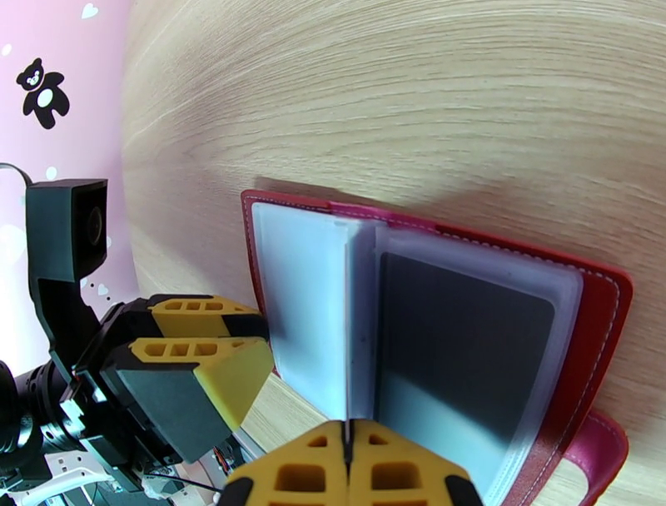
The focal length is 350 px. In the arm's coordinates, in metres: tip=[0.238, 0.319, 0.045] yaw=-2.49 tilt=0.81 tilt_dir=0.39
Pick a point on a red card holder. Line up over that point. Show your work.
Red card holder: pixel (574, 433)
Spot straight below the gripper: (413, 392)
Gap right in the image ≈ 0.056 m
Gap up in the image ≈ 0.008 m, ignoring height (the point only appears below the landing spot because of the viewpoint)
Image right, in the arm's axes = (cos(yaw), sin(yaw)) = (cos(-2.49), sin(-2.49)) = (-0.795, -0.606)
Image up, in the arm's axes = (-sin(yaw), cos(yaw)) = (0.606, -0.795)
Move = gap right × image right + gap up × image up = 0.056 × (-0.795, -0.606) + 0.008 × (0.606, -0.795) = (-0.040, -0.040) m
New position = tip + move = (0.238, 0.319) + (-0.040, -0.040) = (0.198, 0.279) m
Distance to move = √((-0.040)² + (-0.040)²) = 0.057 m
Lined up already (within 0.02 m)? 0.057 ≥ 0.02, so no
